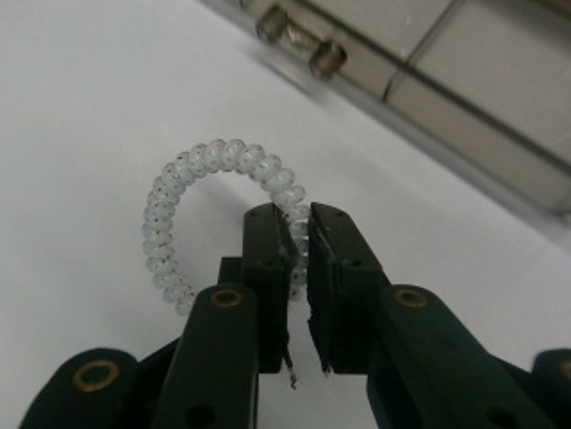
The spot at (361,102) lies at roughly 15.5cm from the camera.
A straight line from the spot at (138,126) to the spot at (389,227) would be 10.9cm long.
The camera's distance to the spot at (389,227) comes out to 14.6cm.
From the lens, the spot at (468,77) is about 15.3cm away.
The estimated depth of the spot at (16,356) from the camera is 14.5cm.
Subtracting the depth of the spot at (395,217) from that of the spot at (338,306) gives -7.1cm.
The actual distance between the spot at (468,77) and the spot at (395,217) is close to 6.2cm.
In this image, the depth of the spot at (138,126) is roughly 15.9cm.
